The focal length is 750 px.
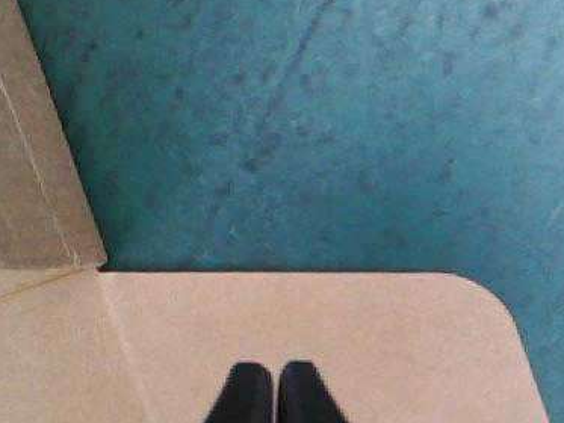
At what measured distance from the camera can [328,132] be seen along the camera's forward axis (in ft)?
0.623

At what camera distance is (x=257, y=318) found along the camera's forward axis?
19.7cm

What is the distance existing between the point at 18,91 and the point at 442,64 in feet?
0.334

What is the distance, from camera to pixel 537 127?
181 millimetres

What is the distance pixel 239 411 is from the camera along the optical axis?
0.099 metres

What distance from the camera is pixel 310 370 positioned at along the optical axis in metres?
0.114

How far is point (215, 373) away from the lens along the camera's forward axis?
7.91 inches

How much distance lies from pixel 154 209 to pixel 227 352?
43mm

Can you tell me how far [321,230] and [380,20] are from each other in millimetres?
54

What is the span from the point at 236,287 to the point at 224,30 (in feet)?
0.219

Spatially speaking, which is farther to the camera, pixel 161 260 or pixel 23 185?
pixel 161 260

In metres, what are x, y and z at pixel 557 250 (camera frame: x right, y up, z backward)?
(0.067, -0.009, -0.183)

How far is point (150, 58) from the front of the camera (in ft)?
0.643

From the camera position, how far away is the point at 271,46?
190 millimetres

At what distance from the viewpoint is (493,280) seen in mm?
187

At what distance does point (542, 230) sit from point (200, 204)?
86 mm

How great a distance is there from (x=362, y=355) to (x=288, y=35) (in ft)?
0.277

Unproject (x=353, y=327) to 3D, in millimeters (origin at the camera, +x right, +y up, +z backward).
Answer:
(18, -30, -194)

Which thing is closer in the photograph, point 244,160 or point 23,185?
point 23,185

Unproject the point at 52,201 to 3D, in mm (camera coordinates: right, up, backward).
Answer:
(-54, 2, -173)

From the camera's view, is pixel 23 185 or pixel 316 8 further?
pixel 316 8
